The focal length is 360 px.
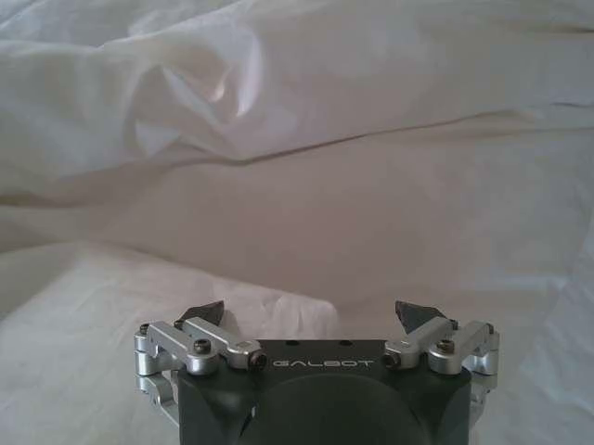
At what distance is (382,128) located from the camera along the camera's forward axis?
33.1 centimetres

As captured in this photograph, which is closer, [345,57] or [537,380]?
[345,57]

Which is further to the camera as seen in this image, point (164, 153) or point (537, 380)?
point (537, 380)

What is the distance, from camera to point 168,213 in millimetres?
304

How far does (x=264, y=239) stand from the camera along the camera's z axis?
0.314 m

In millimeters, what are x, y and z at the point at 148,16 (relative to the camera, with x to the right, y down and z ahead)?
(-210, -308, 529)

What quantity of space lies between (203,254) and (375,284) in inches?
5.92

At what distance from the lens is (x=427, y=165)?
1.094ft

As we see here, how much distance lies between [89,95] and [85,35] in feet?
1.028

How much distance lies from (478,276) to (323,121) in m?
0.194

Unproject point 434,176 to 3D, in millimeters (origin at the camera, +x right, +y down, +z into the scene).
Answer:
(131, -45, 333)

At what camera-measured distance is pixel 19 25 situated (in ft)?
1.560

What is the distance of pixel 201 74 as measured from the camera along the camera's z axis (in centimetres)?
29.4

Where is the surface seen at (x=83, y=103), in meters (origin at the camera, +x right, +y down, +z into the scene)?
(-0.151, -0.089, 0.262)

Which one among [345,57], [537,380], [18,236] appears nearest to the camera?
[18,236]

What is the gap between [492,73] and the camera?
0.340m

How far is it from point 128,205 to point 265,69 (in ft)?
0.517

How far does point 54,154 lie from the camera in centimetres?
26.4

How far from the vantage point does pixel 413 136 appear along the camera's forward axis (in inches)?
13.06

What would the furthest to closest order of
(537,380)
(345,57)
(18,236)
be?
(537,380) > (345,57) > (18,236)

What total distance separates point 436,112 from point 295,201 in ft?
0.503

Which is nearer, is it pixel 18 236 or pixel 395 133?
pixel 18 236
